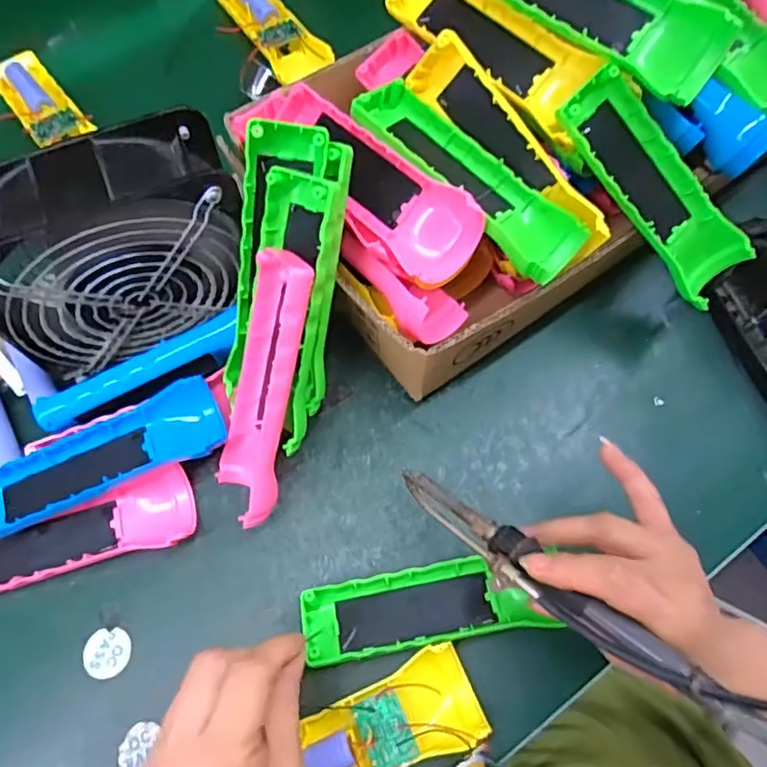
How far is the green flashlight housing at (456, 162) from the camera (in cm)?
35.6
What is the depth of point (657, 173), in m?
0.351
